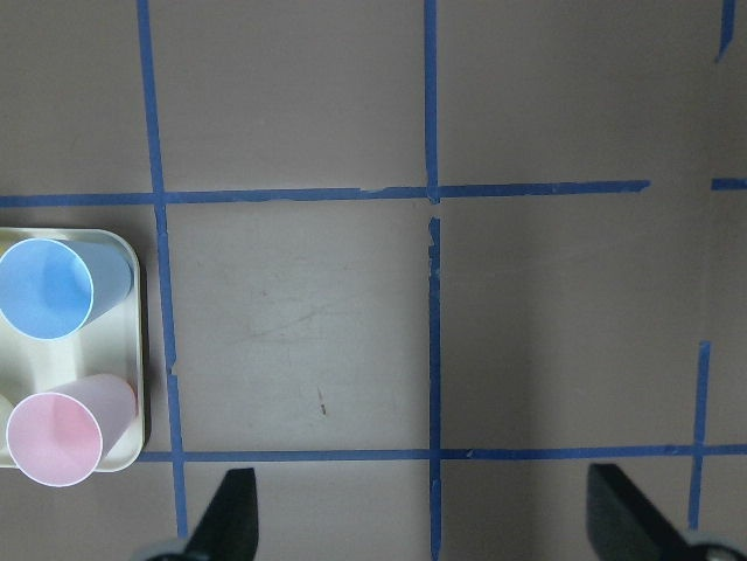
> Along the gripper's forward direction, how far do the fingertips have left to the cup seen at column 61, row 431 (cm)?
about 29.2 centimetres
> Sideways move to line up with the cup seen at column 61, row 431, please. I need it in cm.
28.6 centimetres left
